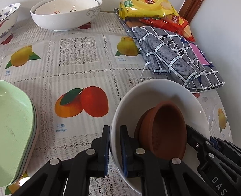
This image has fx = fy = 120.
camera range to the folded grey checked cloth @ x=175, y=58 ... 0.190 meters
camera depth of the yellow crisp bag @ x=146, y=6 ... 0.270 meters
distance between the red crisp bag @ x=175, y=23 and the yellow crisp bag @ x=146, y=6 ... 0.115 meters
